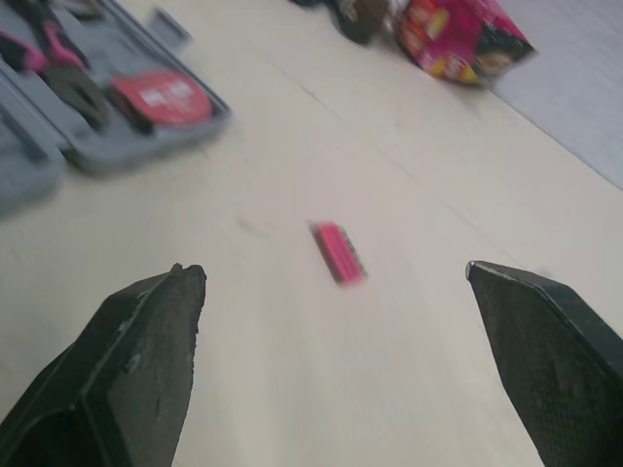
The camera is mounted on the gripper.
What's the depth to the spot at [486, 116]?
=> ~60.3 centimetres
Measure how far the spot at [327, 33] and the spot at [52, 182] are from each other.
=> ~44.9 centimetres
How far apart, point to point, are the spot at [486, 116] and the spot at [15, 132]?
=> ~60.1 centimetres
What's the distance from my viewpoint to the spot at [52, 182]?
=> ~20.2 centimetres
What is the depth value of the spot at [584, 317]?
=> ~6.4 centimetres
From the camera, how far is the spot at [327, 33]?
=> ~53.8 centimetres
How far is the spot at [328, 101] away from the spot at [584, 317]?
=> ~38.8 centimetres
